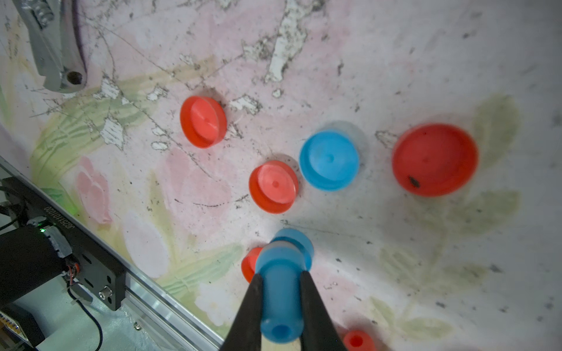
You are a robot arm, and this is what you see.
The real width of the round blue plastic cap near <330, 159> is roughly 3 centimeters.
Of the black bracket near <91, 267> and the blue plastic stamp near <284, 258>, the lower depth value goes to the blue plastic stamp.
